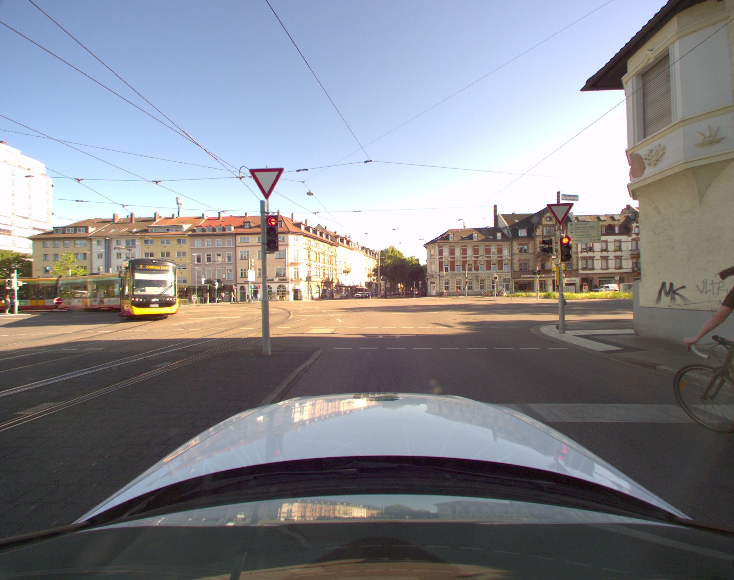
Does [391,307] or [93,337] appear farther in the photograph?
[391,307]

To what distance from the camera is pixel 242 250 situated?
191 feet

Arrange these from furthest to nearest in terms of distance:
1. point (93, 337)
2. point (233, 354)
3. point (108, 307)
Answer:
point (108, 307) → point (93, 337) → point (233, 354)

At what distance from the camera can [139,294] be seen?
48.3ft

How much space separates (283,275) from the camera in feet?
191

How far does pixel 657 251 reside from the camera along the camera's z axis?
23.3 feet

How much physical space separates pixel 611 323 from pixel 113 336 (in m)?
18.0

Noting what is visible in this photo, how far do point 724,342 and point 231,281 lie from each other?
64712 mm

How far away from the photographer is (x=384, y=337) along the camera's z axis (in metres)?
8.46

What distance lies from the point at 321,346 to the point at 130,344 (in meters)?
5.73

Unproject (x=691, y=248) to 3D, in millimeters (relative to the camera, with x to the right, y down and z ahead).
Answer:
(7368, -900, 6332)

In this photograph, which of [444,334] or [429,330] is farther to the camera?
[429,330]

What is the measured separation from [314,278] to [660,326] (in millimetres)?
61128

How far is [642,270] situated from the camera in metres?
7.48

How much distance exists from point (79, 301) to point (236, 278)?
32966 mm

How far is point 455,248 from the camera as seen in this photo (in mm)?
57464

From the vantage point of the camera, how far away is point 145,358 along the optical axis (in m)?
6.09

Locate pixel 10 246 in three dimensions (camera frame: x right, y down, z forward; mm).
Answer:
(-97454, -11078, 74019)

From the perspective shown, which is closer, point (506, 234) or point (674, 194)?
point (674, 194)

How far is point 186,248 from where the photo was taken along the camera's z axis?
5849 centimetres

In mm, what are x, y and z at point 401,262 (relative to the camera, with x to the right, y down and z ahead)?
(7265, -6394, 68924)

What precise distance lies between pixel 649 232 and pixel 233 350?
1120 cm

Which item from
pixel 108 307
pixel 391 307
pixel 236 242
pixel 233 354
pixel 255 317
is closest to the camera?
pixel 233 354
